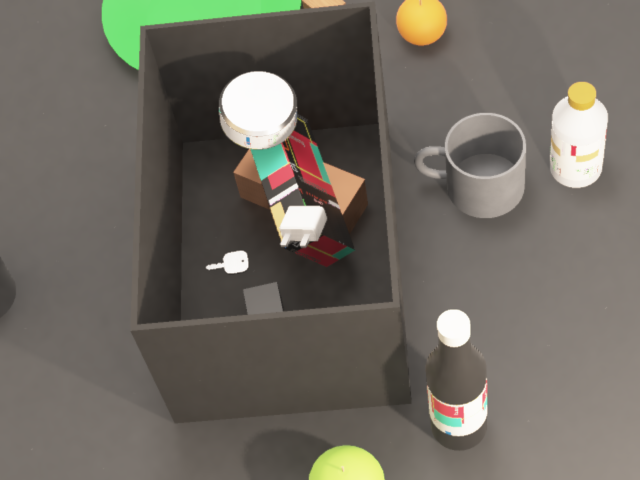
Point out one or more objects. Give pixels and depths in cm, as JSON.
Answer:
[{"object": "bottle", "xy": [456, 385], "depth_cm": 136.1}]

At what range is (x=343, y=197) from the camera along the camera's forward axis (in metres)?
1.600

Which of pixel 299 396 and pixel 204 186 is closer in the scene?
pixel 299 396

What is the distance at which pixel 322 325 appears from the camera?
1.359 metres

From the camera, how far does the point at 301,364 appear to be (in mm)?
1429

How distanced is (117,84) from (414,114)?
38.4 cm

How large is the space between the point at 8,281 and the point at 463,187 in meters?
0.534

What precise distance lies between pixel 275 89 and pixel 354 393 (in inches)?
13.41

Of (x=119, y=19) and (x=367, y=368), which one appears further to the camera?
(x=119, y=19)

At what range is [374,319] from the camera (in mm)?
1353

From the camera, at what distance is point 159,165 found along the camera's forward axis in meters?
1.556

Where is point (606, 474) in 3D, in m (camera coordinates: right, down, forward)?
(0.297, 0.243, 1.456)

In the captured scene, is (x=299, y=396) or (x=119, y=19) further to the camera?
(x=119, y=19)

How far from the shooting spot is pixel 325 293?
159.9 cm

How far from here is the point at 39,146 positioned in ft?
5.759

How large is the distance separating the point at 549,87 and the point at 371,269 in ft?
1.086

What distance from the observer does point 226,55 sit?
5.218 feet

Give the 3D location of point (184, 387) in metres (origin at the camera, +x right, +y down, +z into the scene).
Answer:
(-0.141, 0.154, 1.463)
